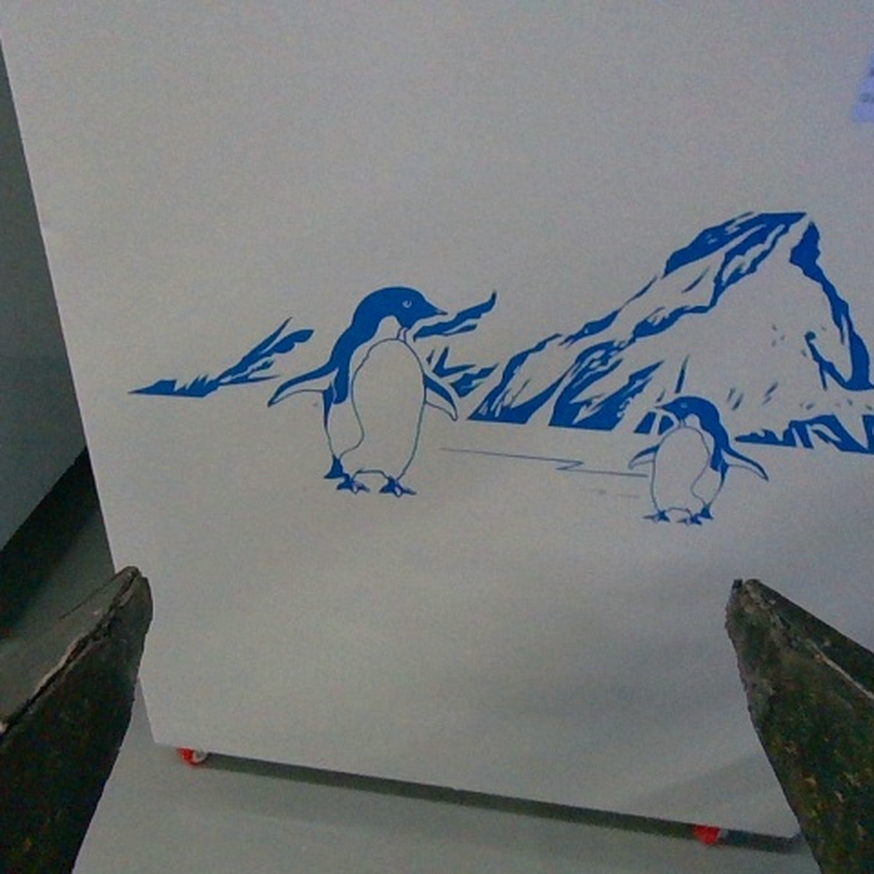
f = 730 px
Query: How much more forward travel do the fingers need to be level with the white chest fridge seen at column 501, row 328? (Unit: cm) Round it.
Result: 25 centimeters
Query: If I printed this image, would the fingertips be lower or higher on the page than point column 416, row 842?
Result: higher
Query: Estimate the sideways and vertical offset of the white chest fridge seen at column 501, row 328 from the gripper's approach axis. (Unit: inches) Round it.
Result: 2 inches right / 2 inches down
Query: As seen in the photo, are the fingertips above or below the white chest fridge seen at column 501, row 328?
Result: below
